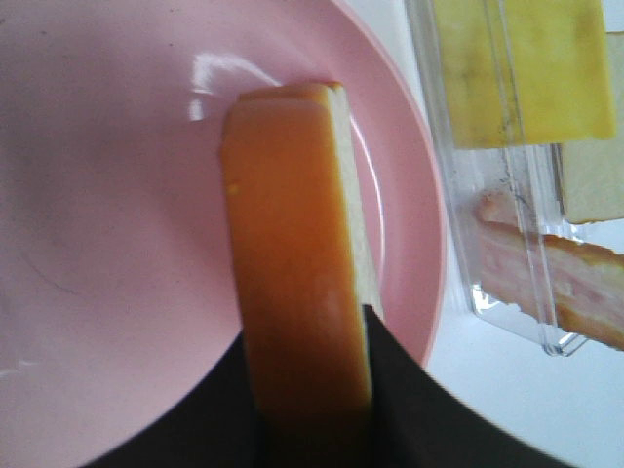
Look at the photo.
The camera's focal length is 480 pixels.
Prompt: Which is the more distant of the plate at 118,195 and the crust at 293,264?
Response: Checking the plate at 118,195 against the crust at 293,264, the farther from the camera turns out to be the plate.

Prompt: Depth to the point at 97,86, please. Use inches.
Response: The camera sees the point at 97,86 at a depth of 6.0 in.

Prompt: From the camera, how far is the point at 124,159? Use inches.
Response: The z-distance from the camera to the point at 124,159 is 6.3 in.

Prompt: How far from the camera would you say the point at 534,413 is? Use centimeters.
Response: The distance from the camera to the point at 534,413 is 30.4 cm.

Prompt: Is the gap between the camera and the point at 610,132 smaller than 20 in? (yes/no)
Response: yes

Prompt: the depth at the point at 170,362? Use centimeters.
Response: In this image, the depth of the point at 170,362 is roughly 17.1 cm.

